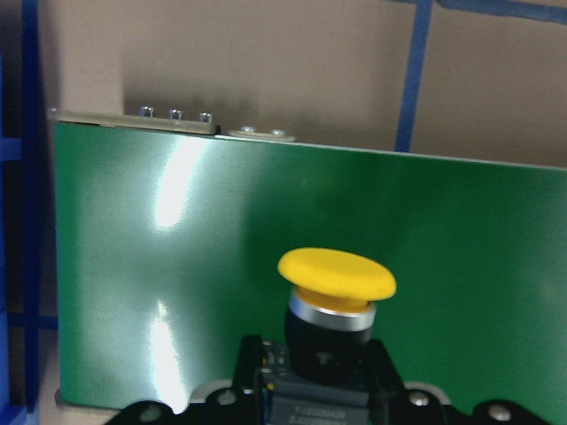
Question: What is the Euclidean distance between the point at (377, 408) and the point at (118, 250), in mm?
Answer: 145

Question: distance from camera to the point at (35, 218), in mm?
Answer: 273

Question: For this image, determine the depth of the point at (393, 343). (in mm)
Answer: 221

Question: The point at (377, 408) and the point at (118, 250): how much farther off is the second one, in mm?
Answer: 80

Question: Quick one: depth of the point at (378, 274), in mm?
Answer: 147

Question: Depth estimate for the point at (365, 271), please. (in mm)
Answer: 148

Question: I'd like the distance from the camera to the point at (389, 337). (in mm)
Answer: 220

